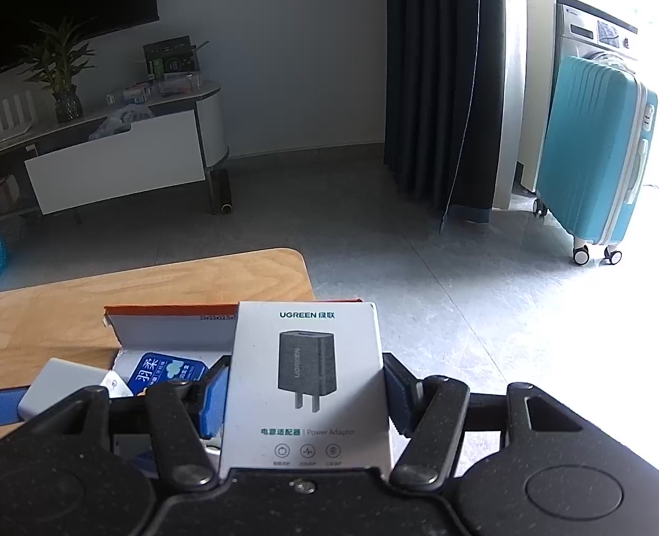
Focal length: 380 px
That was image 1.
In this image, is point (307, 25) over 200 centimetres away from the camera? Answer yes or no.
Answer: No.
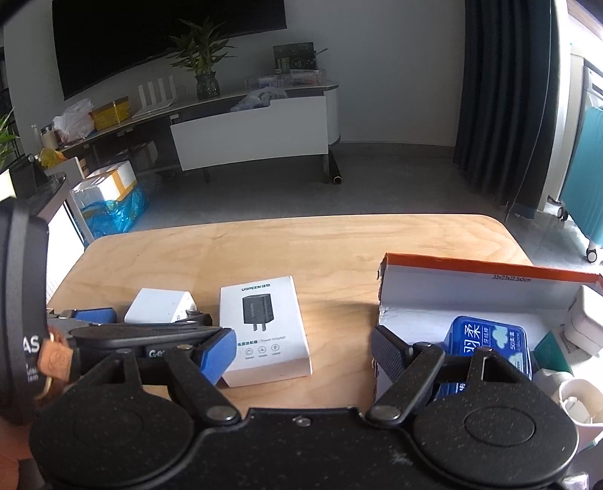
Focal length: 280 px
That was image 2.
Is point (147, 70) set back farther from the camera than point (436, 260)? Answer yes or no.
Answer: Yes.
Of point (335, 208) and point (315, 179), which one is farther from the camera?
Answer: Point (315, 179).
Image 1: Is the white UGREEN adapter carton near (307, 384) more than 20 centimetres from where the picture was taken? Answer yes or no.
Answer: No.
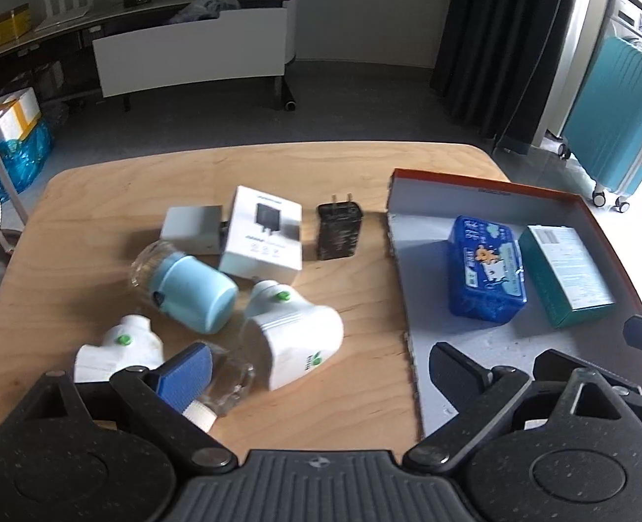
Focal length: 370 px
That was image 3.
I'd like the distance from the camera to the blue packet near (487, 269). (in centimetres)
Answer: Roughly 27.0 centimetres.
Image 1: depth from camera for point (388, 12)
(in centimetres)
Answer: Roughly 122.3 centimetres.
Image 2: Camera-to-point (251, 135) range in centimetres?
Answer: Roughly 95.0 centimetres.
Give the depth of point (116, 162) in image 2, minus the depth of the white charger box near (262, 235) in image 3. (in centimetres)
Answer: 77.8 centimetres.
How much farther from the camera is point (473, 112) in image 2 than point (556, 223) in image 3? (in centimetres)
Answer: 65.3 centimetres.
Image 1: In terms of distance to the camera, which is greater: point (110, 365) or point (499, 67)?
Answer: Point (499, 67).
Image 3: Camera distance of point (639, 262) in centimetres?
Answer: Roughly 95.0 centimetres.
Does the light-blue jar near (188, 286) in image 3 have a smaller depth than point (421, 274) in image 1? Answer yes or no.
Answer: Yes.
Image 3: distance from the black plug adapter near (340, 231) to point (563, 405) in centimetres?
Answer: Roughly 23.1 centimetres.
